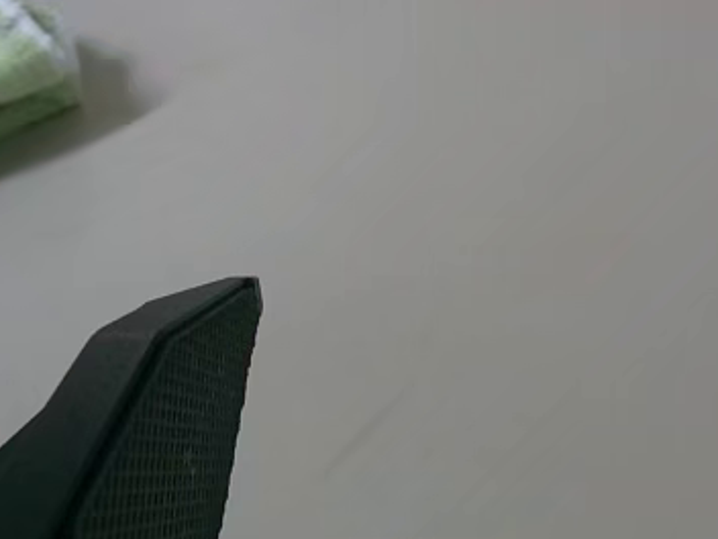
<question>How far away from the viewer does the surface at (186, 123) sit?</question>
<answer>approximately 0.379 m</answer>
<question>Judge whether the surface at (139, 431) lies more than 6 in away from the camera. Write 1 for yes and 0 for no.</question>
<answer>0</answer>
